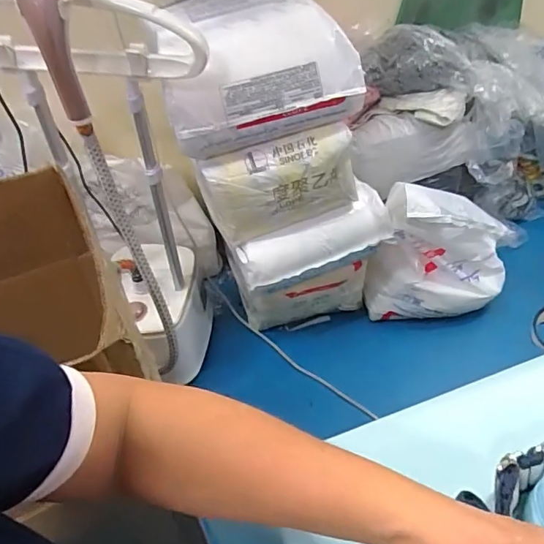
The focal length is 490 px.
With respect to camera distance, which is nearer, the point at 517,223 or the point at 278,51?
the point at 278,51

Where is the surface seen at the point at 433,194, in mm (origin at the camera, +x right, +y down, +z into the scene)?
(389, -187, 1151)

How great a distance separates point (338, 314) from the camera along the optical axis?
4.416 ft

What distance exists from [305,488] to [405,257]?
40.87 inches

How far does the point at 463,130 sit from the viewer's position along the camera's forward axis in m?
1.252

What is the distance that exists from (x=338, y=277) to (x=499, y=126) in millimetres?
620

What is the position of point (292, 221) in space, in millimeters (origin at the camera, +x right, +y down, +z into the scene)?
(46, -112, 1064)

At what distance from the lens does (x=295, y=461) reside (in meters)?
0.291

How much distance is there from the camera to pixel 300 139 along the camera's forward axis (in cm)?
96.8

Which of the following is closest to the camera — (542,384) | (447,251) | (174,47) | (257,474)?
(257,474)

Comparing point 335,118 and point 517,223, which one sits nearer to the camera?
point 335,118

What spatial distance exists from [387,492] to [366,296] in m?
1.065

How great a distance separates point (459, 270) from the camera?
125.9 centimetres

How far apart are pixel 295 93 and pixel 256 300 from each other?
1.738 ft

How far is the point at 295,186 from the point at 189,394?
0.712 meters

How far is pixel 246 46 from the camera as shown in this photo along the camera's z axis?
862 mm

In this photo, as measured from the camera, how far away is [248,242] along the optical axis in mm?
1077

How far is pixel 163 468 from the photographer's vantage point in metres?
0.312

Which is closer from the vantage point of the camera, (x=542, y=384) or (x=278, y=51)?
(x=542, y=384)

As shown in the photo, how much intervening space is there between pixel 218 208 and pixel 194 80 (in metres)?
0.270

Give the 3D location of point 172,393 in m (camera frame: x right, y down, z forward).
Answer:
(-0.066, 0.079, 0.335)

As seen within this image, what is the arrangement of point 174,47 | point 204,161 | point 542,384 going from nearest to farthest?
point 542,384
point 174,47
point 204,161

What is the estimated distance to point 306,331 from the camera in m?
1.344
